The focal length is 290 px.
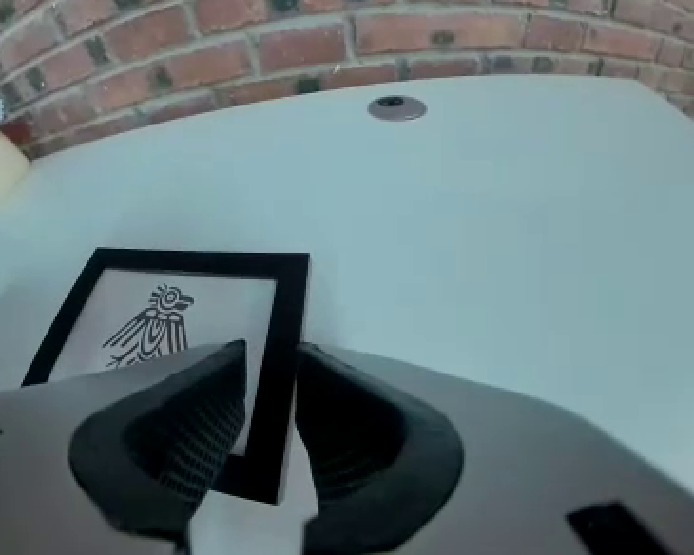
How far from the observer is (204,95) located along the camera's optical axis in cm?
28.3

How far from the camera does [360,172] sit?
0.214 metres

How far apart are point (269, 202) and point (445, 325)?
14.1cm

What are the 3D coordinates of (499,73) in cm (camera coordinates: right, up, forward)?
(22.8, 26.3, 32.8)

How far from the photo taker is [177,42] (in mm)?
218

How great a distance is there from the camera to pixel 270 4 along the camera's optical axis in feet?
0.695

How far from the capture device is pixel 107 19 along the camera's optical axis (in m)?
0.165

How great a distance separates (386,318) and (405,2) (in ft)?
1.099

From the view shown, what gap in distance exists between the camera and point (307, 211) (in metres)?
0.193

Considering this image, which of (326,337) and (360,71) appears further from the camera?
(360,71)

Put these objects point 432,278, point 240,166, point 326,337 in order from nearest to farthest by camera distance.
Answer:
point 326,337 < point 432,278 < point 240,166

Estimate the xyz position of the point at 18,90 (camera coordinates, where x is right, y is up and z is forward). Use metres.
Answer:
(-0.461, 0.247, 0.177)

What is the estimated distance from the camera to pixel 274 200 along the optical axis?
19.9 centimetres

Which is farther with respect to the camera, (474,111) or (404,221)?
(474,111)

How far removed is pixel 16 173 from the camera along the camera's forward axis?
8.50 inches

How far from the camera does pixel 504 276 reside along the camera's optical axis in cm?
16.7

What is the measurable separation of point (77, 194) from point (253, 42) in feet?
0.887

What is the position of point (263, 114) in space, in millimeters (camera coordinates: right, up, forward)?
(-86, 177, 270)

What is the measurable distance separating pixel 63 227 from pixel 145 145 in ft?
0.443

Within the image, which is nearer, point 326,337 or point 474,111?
point 326,337

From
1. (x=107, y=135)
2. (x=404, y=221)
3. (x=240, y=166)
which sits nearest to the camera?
(x=404, y=221)

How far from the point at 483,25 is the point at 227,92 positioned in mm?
341

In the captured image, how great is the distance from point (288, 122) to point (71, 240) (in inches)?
9.47
